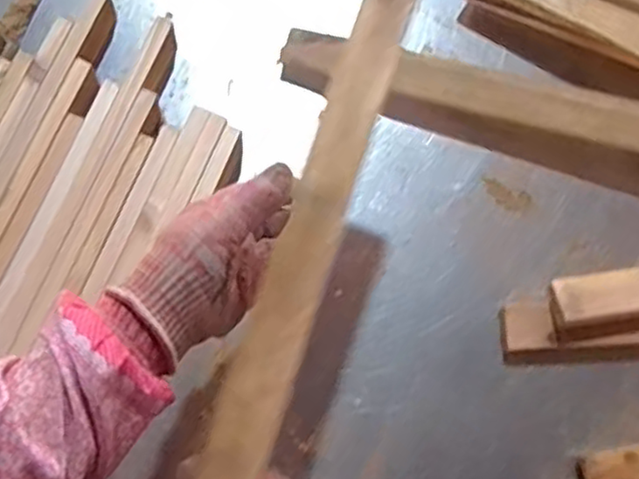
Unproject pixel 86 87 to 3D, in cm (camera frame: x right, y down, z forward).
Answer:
(-21.3, -13.8, 60.1)

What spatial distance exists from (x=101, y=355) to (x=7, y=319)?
216 mm

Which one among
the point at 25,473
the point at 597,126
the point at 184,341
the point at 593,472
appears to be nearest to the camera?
the point at 25,473

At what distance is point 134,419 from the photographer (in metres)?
0.39

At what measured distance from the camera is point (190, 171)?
23.23 inches

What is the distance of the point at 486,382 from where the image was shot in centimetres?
58.7

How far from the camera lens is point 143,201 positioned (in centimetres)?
58.0

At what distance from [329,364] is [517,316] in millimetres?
169

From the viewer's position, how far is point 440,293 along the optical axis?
2.001 ft

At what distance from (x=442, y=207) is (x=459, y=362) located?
143 mm

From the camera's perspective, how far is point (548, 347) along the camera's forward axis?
0.59 metres

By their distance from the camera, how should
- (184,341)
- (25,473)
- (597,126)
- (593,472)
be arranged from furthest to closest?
(597,126), (593,472), (184,341), (25,473)

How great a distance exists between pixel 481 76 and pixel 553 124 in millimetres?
79

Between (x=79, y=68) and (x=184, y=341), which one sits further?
(x=79, y=68)

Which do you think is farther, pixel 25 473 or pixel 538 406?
pixel 538 406

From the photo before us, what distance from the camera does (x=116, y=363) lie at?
0.37 meters

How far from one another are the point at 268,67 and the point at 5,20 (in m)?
0.27

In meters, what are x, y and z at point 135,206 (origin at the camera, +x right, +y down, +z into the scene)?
(-0.162, -0.029, 0.577)

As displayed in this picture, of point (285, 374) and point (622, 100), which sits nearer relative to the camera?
point (285, 374)

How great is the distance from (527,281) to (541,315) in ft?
0.11

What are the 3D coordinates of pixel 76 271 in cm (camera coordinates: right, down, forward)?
(-20.7, 2.7, 55.5)

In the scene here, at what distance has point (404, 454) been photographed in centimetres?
56.5

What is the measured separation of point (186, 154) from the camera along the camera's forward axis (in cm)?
59.3
